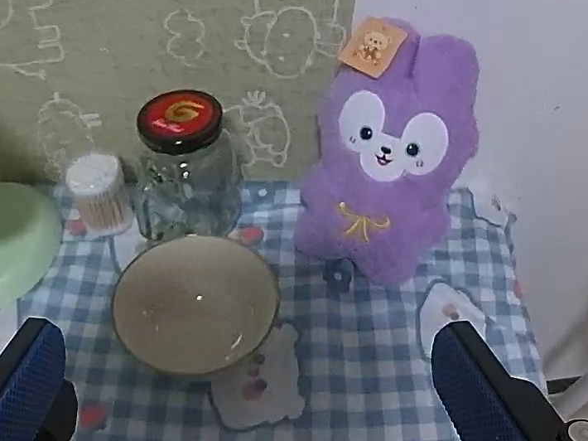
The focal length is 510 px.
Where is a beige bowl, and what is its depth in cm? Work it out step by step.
Location: (193, 301)
Opposite edges: (112, 306), (277, 306)
Size in the image = 277 - 112 = 165 px
True size: about 12.7 cm
Depth = focal length * true size / size in the image = 510 * 12.7 / 165 = 39.3 cm
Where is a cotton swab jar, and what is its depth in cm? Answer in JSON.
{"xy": [96, 185], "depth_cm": 46.6}
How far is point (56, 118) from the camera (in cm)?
50.3
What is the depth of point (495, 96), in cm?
45.4
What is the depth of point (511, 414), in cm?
7.7
